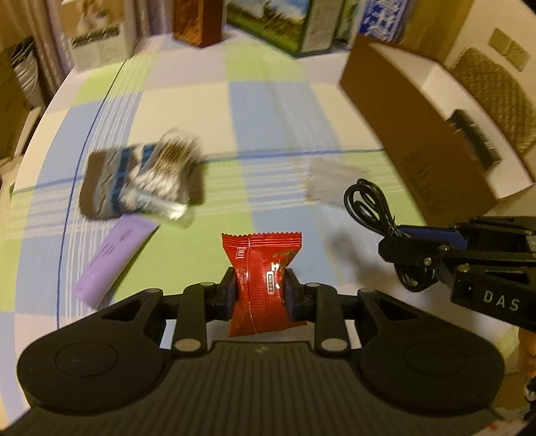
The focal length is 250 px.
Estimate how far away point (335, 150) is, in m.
0.325
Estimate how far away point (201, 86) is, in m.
0.362
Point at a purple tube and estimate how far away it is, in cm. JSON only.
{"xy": [116, 255], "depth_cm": 19.9}
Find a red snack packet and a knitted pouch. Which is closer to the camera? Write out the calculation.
Red snack packet: pixel (263, 268), depth ≈ 13.9 cm
Knitted pouch: pixel (104, 181), depth ≈ 23.1 cm
Comparison: 13.9 < 23.1
Closer to the camera: red snack packet
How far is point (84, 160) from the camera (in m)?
0.265
